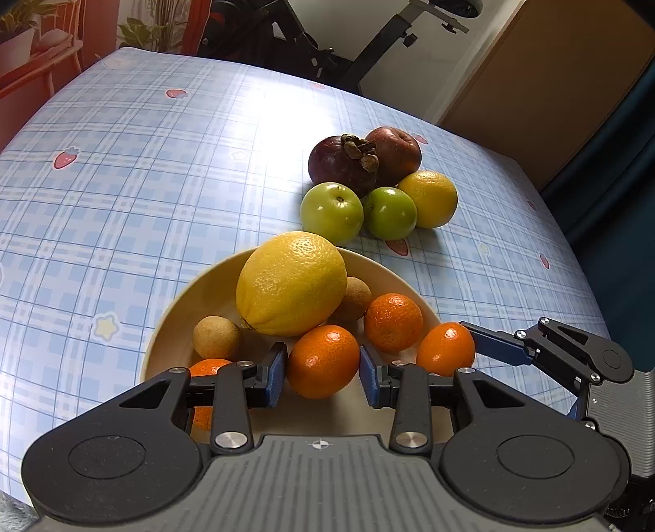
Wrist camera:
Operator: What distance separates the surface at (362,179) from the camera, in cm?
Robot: I'd say 23.6 centimeters.
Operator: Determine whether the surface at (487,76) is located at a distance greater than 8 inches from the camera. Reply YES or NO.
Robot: YES
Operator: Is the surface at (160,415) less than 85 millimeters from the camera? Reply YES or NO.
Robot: YES
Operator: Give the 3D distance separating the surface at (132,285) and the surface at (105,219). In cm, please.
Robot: Straight line: 6.3 centimeters.
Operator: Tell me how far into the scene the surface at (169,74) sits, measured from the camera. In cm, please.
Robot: Looks like 30.9 centimeters.
